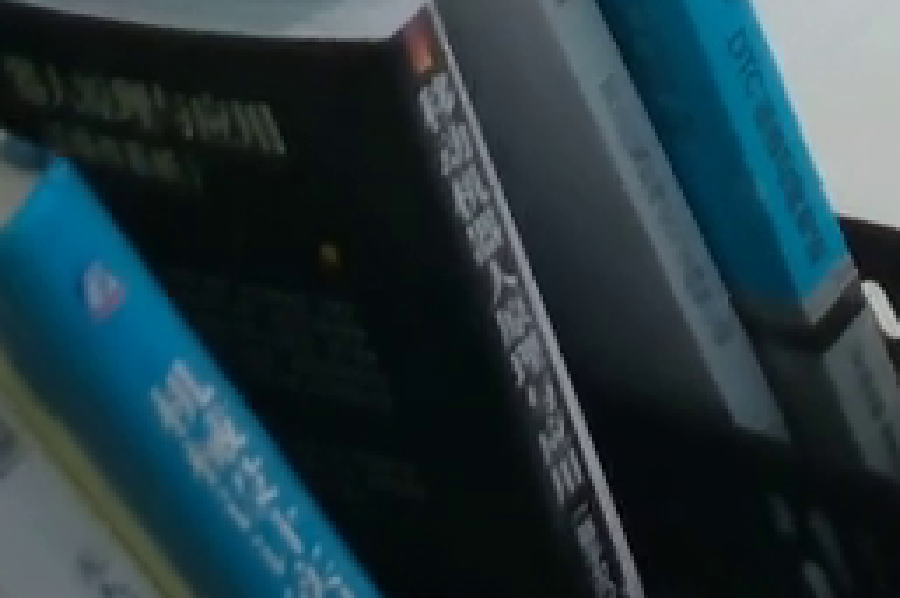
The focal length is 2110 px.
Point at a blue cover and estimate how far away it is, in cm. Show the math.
Position in the image: (99, 344)
Edges: (169, 554), (288, 468)
Span in the image = √((288 - 169)² + (554 - 468)²) = 147 px
Physical span ≈ 2.1 cm
Distance = focal length × physical span / span in the image = 2110 × 2.1 / 147 = 30.1 cm
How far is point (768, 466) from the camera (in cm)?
48.3
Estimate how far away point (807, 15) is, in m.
0.85
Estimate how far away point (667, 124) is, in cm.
45.8
